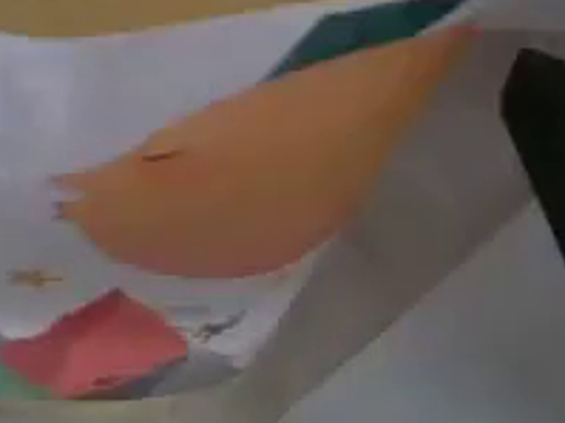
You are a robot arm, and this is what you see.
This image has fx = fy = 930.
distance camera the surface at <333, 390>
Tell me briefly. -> Looks like 0.172 m.
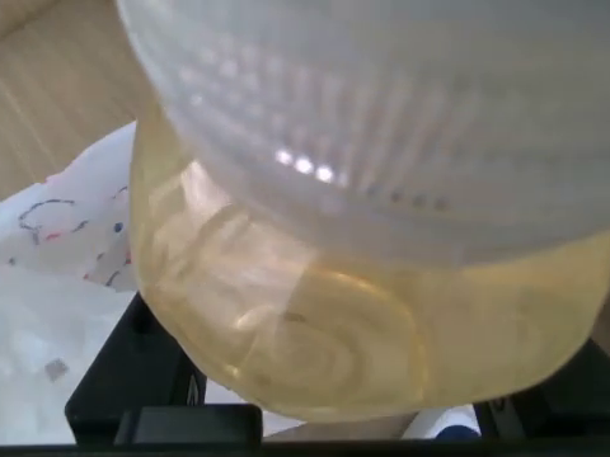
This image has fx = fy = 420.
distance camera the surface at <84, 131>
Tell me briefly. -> Looks like 0.369 m.
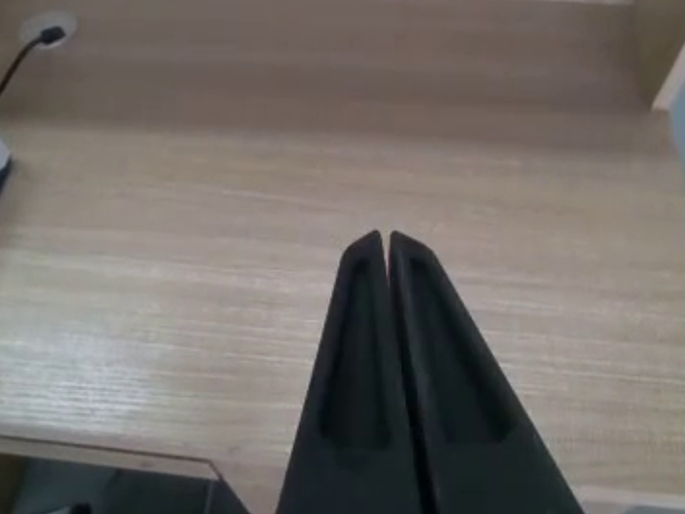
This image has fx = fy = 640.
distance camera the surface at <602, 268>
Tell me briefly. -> Looks like 0.479 m.
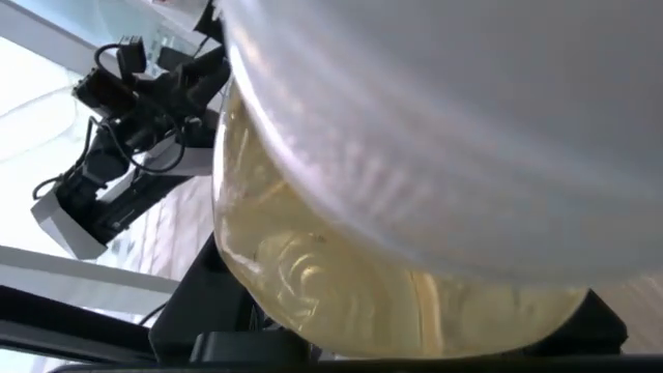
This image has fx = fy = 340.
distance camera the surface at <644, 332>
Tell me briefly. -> Looks like 0.293 m.
